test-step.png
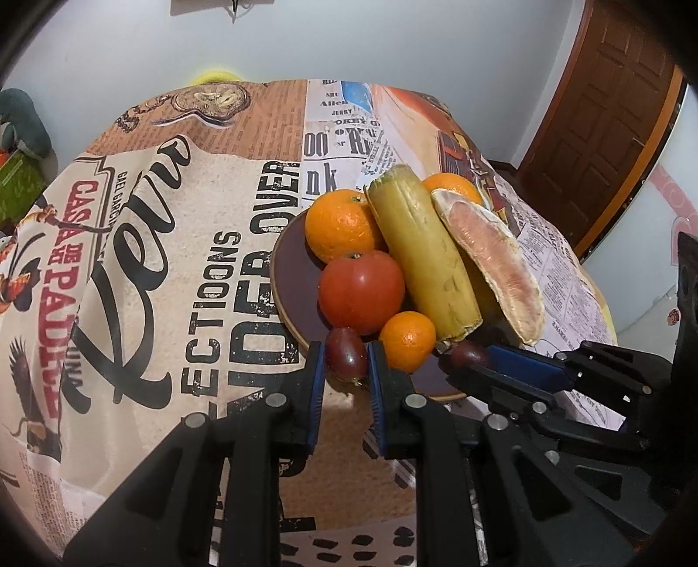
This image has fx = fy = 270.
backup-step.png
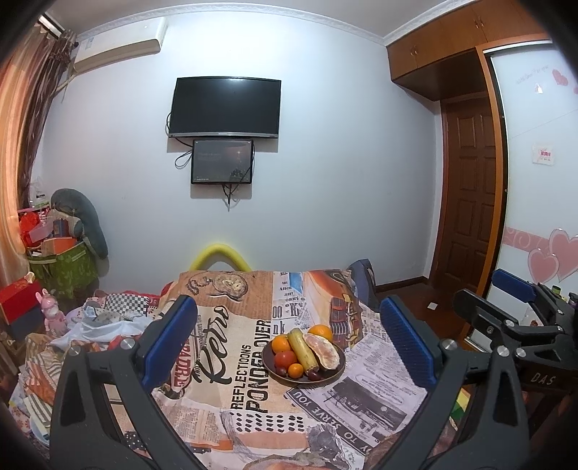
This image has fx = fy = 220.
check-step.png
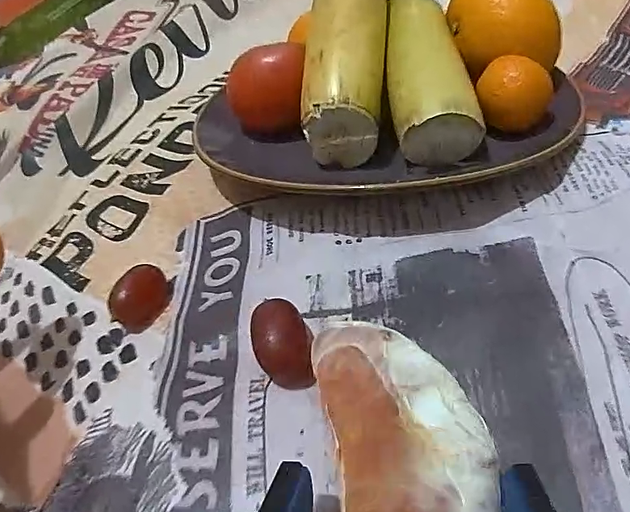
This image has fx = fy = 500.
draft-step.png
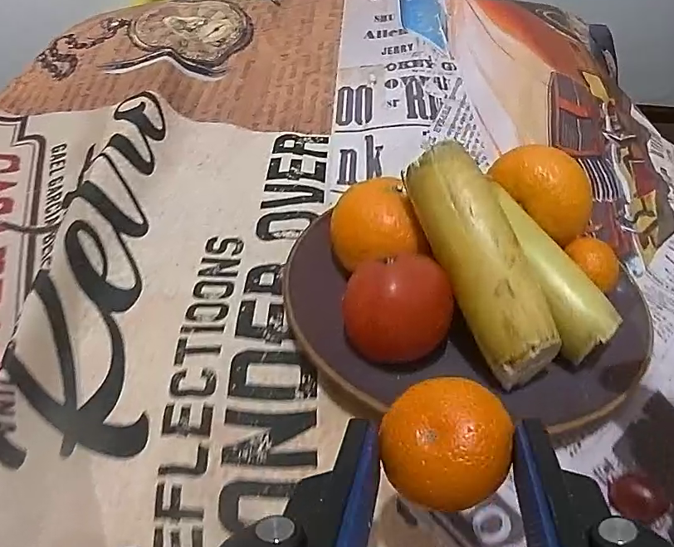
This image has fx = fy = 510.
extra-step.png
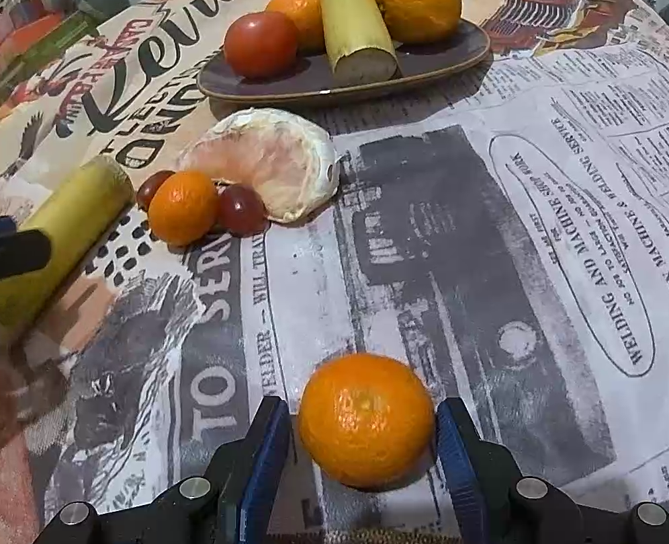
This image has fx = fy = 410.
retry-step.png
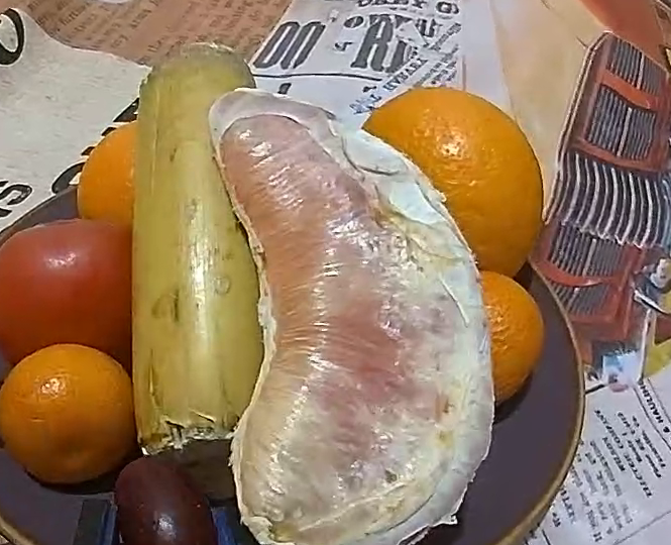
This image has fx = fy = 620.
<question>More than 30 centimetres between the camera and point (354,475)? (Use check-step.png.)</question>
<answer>No</answer>
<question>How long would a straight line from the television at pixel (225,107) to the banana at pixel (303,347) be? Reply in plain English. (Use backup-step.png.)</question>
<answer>Approximately 140.4 centimetres.</answer>
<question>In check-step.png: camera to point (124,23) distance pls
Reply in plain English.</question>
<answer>Its depth is about 46.1 centimetres.</answer>
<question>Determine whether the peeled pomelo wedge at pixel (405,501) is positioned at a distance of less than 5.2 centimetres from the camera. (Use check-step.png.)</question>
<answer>No</answer>
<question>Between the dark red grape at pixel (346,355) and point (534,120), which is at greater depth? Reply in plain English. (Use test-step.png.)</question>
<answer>I'd go with point (534,120).</answer>
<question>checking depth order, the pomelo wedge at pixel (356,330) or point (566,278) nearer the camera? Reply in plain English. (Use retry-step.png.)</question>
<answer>The pomelo wedge at pixel (356,330) sits closer.</answer>
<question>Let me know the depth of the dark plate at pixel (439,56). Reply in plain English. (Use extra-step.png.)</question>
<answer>That's 24.3 centimetres.</answer>
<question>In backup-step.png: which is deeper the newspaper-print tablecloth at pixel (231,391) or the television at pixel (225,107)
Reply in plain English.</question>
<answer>That's the television.</answer>
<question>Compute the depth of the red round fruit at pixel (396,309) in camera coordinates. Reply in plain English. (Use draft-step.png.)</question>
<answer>21.1 centimetres or so.</answer>
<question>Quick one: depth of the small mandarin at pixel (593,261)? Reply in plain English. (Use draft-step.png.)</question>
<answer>24.6 centimetres from the camera.</answer>
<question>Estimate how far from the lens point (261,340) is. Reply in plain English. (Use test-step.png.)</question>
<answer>Approximately 15.2 centimetres.</answer>
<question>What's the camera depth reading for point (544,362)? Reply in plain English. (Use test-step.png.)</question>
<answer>Approximately 11.0 centimetres.</answer>
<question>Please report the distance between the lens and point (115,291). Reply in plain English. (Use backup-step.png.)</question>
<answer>I'd say 131.3 centimetres.</answer>
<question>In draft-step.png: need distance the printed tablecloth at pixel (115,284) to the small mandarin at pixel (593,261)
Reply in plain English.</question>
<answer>I get 26.5 centimetres.</answer>
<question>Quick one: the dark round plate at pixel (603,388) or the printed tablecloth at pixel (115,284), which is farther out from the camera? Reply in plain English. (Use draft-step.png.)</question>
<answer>That would be the printed tablecloth.</answer>
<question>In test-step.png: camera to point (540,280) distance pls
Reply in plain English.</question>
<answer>23.2 centimetres or so.</answer>
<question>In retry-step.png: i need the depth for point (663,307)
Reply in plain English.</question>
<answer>Roughly 21.6 centimetres.</answer>
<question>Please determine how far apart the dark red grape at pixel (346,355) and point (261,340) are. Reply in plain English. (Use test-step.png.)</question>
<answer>They're about 6.2 centimetres apart.</answer>
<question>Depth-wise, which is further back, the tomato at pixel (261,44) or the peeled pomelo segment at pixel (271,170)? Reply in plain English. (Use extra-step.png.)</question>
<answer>It's the tomato.</answer>
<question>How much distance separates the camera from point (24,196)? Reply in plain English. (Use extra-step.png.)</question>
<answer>Estimated at 25.9 centimetres.</answer>
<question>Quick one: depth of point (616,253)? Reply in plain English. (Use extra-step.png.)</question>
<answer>I'd say 13.2 centimetres.</answer>
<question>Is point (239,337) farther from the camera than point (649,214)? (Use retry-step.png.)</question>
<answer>No</answer>
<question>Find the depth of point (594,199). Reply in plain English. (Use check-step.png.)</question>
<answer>Estimated at 18.2 centimetres.</answer>
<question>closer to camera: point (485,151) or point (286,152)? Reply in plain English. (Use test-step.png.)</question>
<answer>Point (286,152) is the nearer one.</answer>
